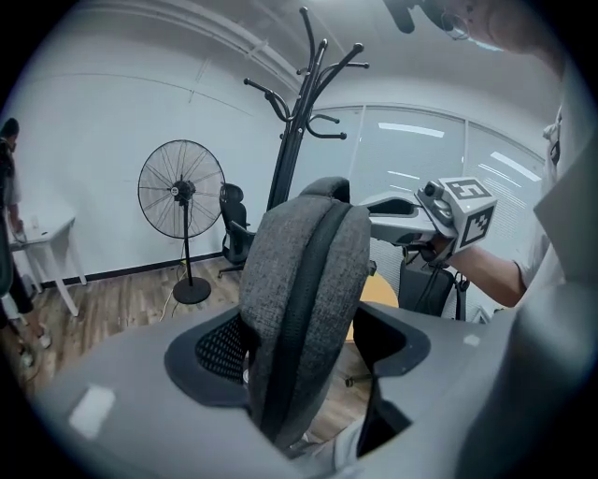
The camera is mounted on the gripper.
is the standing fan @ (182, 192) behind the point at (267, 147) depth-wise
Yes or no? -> No.
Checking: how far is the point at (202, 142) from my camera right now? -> About 1216 millimetres.
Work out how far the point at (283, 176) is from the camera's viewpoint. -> About 356 millimetres.
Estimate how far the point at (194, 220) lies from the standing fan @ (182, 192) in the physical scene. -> About 252 millimetres.
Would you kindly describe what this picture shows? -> A fisheye view of a room where a gray fabric case with a dark zipper is held between gripper jaws, with a standing fan, a coat rack, an office chair and people around it.
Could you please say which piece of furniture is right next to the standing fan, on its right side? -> A black office chair
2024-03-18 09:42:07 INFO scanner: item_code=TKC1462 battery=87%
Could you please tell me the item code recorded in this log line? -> TKC1462
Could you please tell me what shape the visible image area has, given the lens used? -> Roughly circular, with dark corners
